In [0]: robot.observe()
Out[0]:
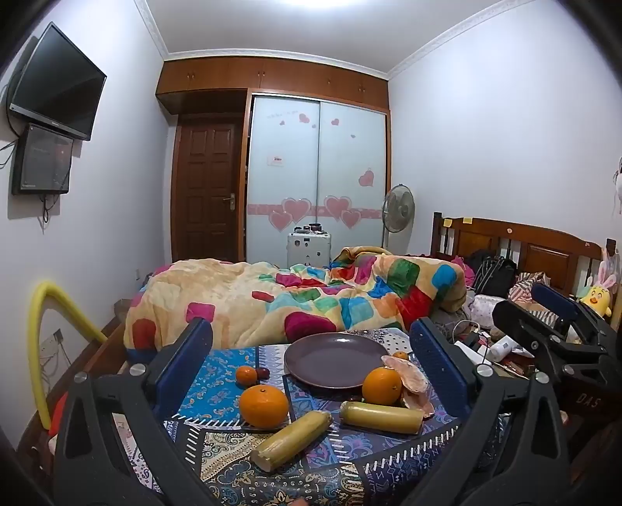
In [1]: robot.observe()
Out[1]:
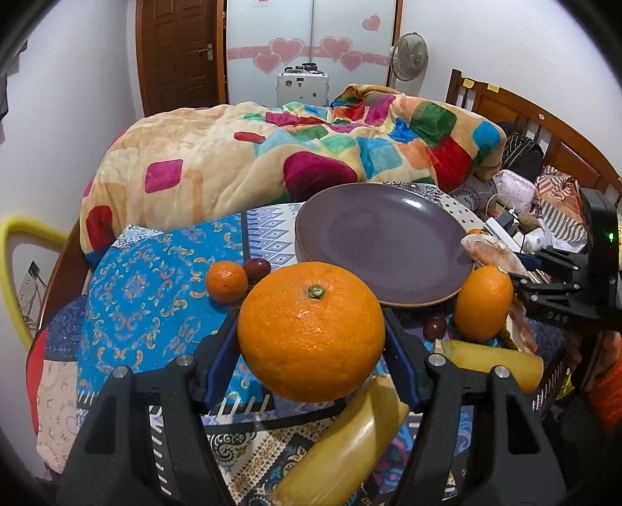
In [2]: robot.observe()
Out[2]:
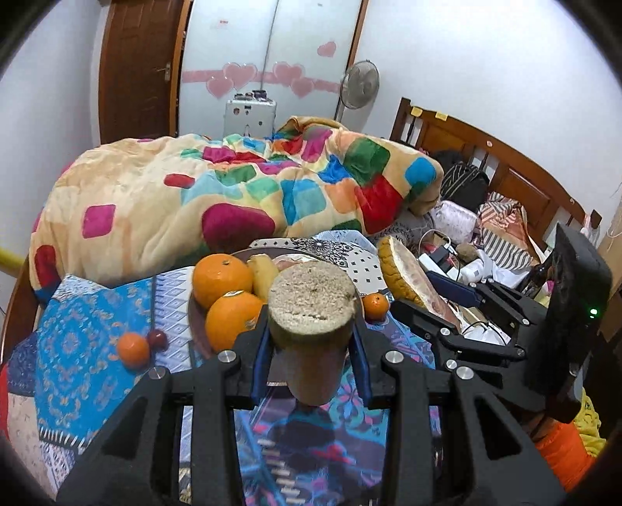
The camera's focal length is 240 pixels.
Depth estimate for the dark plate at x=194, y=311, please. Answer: 0.23 m, roughly.
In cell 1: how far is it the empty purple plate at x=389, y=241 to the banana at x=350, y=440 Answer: I'd say 0.20 m.
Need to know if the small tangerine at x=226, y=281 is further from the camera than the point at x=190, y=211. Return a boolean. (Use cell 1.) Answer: False
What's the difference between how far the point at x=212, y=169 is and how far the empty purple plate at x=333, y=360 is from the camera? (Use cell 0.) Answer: Around 2.13 m deeper.
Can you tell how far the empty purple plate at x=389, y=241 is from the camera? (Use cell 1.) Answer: Its depth is about 0.25 m.
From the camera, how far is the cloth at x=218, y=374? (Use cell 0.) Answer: 0.36 m or so.
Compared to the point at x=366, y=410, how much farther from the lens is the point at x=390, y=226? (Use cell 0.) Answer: It's 1.72 m farther away.
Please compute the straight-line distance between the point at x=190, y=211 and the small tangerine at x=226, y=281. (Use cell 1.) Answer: It comes to 0.29 m.
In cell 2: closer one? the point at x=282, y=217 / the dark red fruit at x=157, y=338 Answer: The closer one is the dark red fruit at x=157, y=338.
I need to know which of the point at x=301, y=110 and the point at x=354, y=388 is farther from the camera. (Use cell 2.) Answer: The point at x=301, y=110 is deeper.
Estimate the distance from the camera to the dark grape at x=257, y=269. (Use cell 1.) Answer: Roughly 0.21 m from the viewpoint.
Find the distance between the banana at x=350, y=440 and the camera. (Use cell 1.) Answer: Around 0.09 m.
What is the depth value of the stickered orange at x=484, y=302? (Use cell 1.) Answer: Its depth is about 0.14 m.
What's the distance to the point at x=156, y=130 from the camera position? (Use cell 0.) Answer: 1.95 m, roughly.
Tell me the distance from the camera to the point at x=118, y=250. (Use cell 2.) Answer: The camera is 0.36 m from the point at x=118, y=250.
